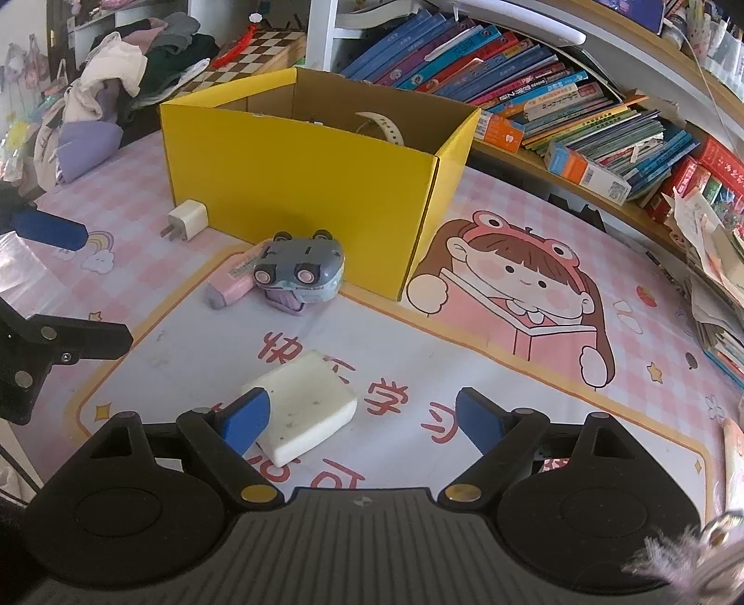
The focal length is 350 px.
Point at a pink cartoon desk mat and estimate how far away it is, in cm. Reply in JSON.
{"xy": [511, 303], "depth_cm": 28.4}
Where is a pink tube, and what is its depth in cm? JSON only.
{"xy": [230, 281], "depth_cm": 23.7}
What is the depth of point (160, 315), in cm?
22.7
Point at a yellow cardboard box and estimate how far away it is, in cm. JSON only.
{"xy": [325, 163], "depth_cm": 20.7}
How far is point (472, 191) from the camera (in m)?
0.426
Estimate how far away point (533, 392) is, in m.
0.224
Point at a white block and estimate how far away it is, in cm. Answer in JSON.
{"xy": [302, 410], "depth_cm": 16.7}
